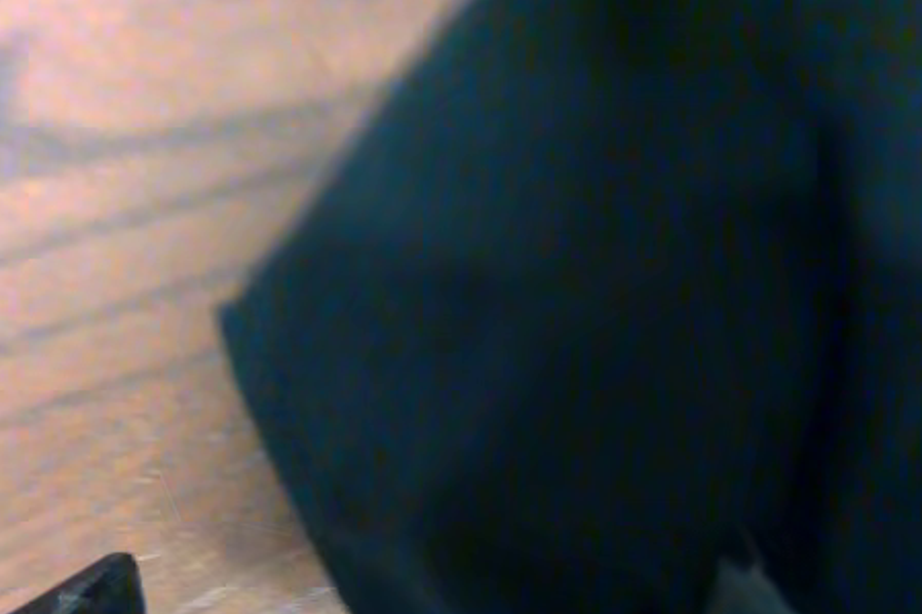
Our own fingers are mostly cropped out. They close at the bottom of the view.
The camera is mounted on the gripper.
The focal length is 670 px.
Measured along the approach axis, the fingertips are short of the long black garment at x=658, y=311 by 45 millimeters.
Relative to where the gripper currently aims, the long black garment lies 45 millimeters right and 28 millimeters up.
